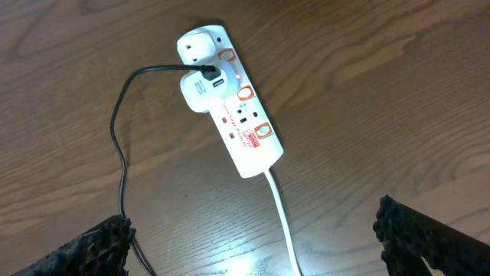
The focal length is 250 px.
From the wrist camera, does the white adapter at pixel column 200, row 90 show up left or right of the gripper? -> left
From the tips of the fingers, how far is it to the socket at pixel column 245, row 131? -> 23.0 cm
remaining fingertip advance to the white adapter at pixel column 200, row 90? -> 21.5 cm
